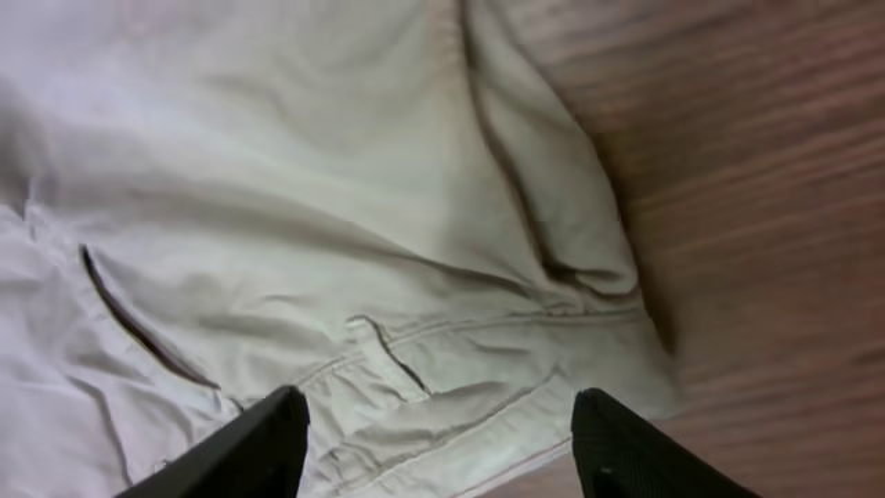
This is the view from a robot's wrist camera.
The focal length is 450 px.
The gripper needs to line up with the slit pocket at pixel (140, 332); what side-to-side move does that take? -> The lateral shift required before the jaws line up with the slit pocket at pixel (140, 332) is 16.7 centimeters to the left.
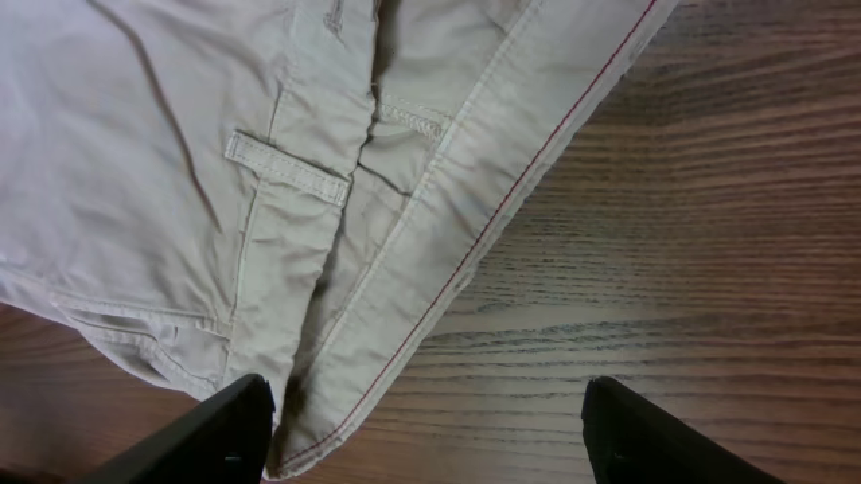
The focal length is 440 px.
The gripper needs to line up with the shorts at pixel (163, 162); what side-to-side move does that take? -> The lateral shift required before the jaws line up with the shorts at pixel (163, 162) is 13.6 centimeters to the left.
